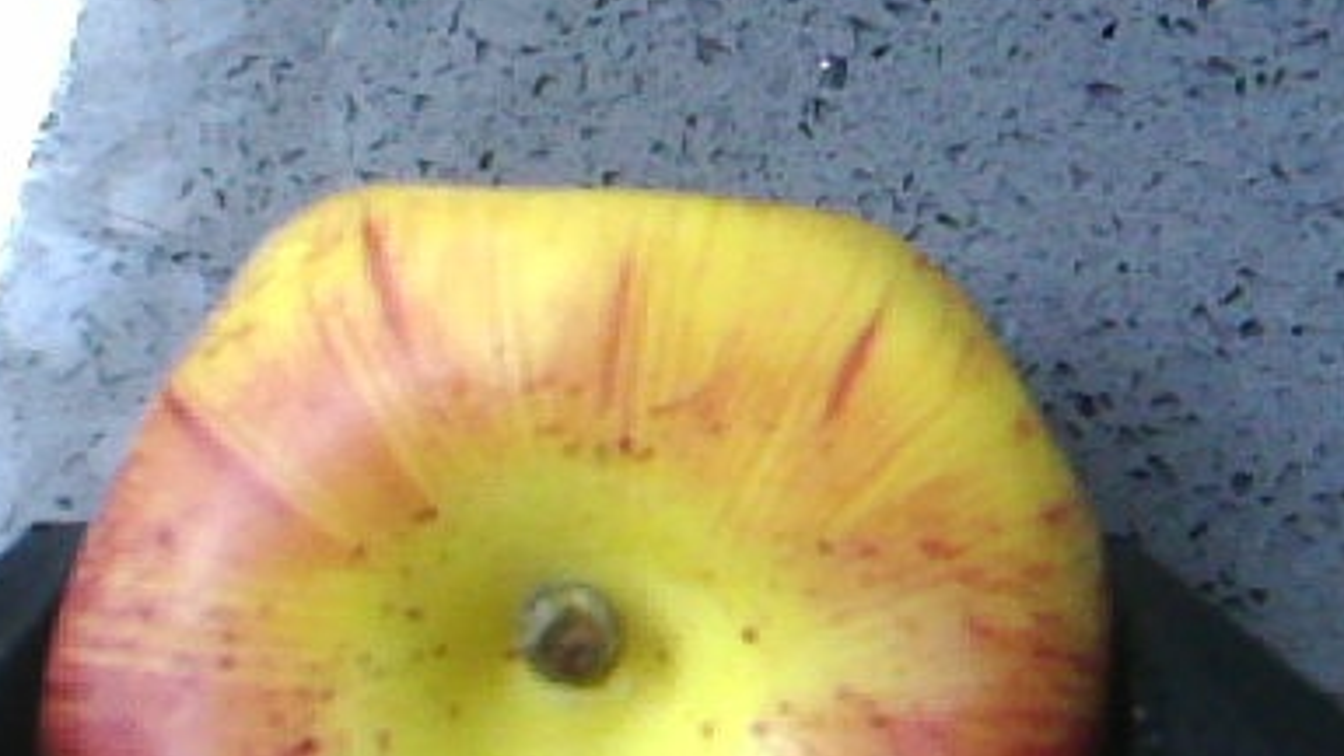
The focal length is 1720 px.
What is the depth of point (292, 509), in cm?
10.2
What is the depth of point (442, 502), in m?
0.102
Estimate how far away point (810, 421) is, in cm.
10.3
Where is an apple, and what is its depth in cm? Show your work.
Pixel: (579, 656)
Endpoints: (54, 652), (1104, 652)
Apparent size = 1104 - 54 = 1050 px
Real size ≈ 6.3 cm
Distance from the camera = focal length × real size / apparent size = 1720 × 6.3 / 1050 = 10.3 cm
